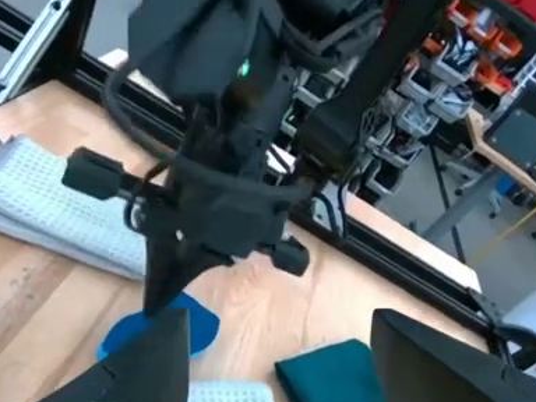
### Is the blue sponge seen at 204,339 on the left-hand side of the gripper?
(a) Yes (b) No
(a) Yes

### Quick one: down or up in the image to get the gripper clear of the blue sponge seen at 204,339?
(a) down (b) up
(b) up

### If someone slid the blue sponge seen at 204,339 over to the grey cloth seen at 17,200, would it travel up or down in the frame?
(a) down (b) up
(b) up

